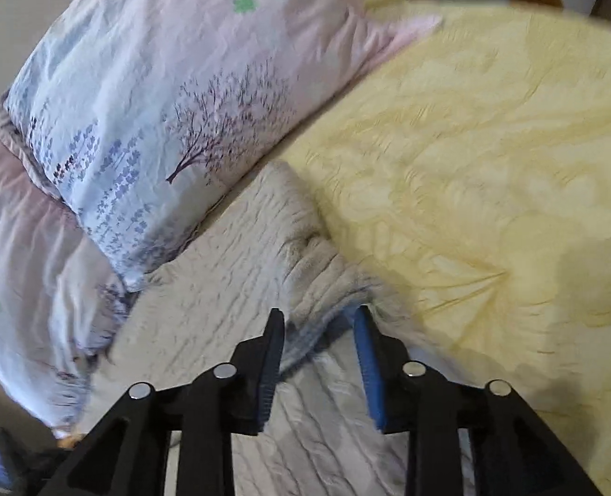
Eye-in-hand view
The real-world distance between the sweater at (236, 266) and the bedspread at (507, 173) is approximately 17.6 cm.
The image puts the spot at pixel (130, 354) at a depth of 27.3 cm.
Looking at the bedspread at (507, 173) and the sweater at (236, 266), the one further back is the sweater.
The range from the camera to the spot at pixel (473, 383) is 9.0 cm.
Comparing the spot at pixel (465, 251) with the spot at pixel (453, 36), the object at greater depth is the spot at pixel (453, 36).
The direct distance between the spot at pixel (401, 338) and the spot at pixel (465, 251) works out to 5.1 cm.
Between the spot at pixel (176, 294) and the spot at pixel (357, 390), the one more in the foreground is the spot at pixel (357, 390).
